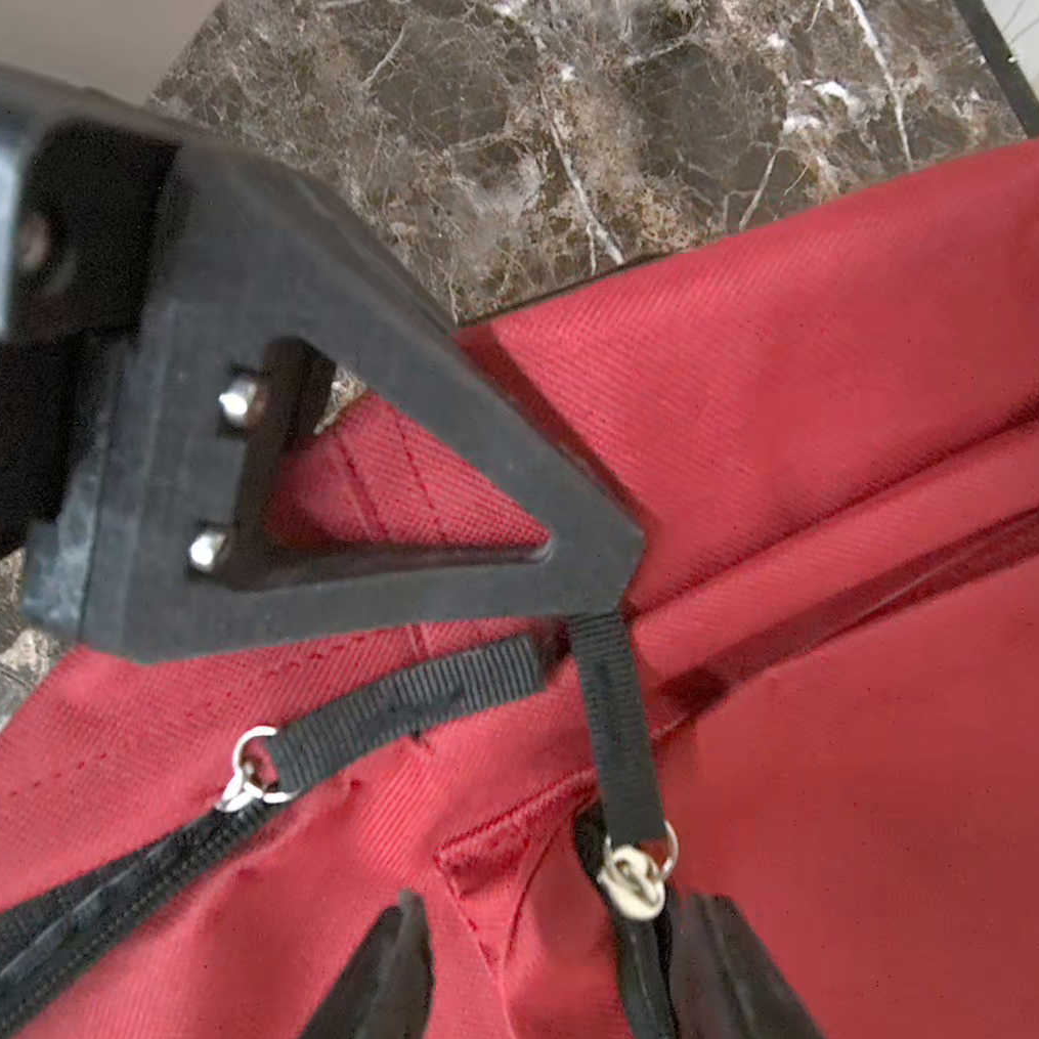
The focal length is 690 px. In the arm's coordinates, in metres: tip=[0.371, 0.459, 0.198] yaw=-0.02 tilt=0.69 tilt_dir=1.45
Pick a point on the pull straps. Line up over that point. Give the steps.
Pull straps: at (614, 729)
Going straight down, the gripper lands at: (539, 871)
Offset right in the image ≈ 0.011 m
Offset up in the image ≈ 0.025 m
Image right, in the arm's axes = (cos(yaw), sin(yaw)) = (cos(-0.02), sin(-0.02)) = (1.000, -0.020)
Image up, in the arm's axes = (-sin(yaw), cos(yaw)) = (0.020, 1.000)
Move = offset right × image right + offset up × image up = 0.011 × (1.000, -0.020) + 0.025 × (0.020, 1.000) = (0.011, 0.025) m
New position = tip + move = (0.371, 0.459) + (0.011, 0.025) = (0.382, 0.484) m
Distance to move = √(0.011² + 0.025²) = 0.027 m
Lined up before the move (within 0.02 m)? 0.027 ≥ 0.02, so no
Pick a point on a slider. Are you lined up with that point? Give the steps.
Slider: at (634, 883)
Going straight down, the gripper lands at: (539, 871)
Offset right in the image ≈ 0.015 m
Offset up in the image ≈ 0.002 m
Image right, in the arm's axes = (cos(yaw), sin(yaw)) = (cos(-0.02), sin(-0.02)) = (1.000, -0.020)
Image up, in the arm's axes = (-sin(yaw), cos(yaw)) = (0.020, 1.000)
Move = offset right × image right + offset up × image up = 0.015 × (1.000, -0.020) + 0.002 × (0.020, 1.000) = (0.015, 0.002) m
New position = tip + move = (0.371, 0.459) + (0.015, 0.002) = (0.386, 0.461) m
Distance to move = √(0.015² + 0.002²) = 0.015 m
Lined up (within 0.02 m)? 0.015 < 0.02, so yes
